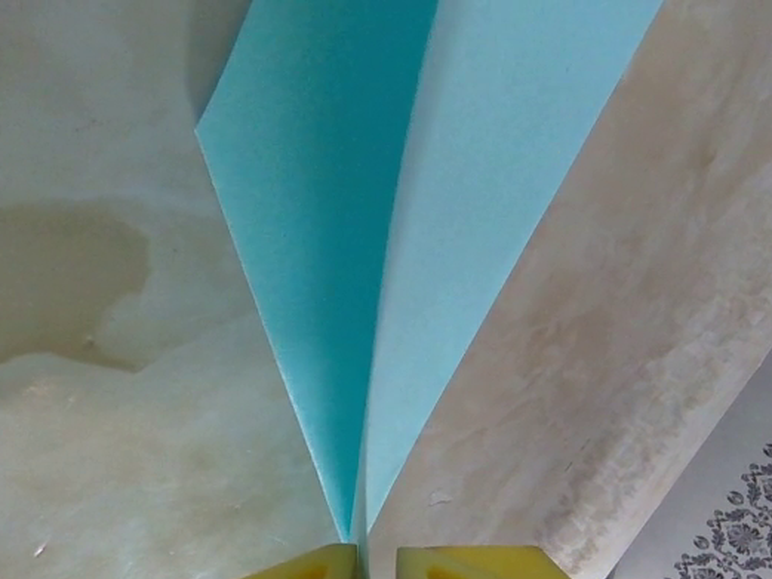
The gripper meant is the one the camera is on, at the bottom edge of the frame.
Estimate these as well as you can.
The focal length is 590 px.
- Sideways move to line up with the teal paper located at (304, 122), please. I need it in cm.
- left: 1.2 centimeters
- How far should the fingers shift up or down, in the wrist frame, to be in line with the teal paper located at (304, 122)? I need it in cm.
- up: 6.5 centimeters
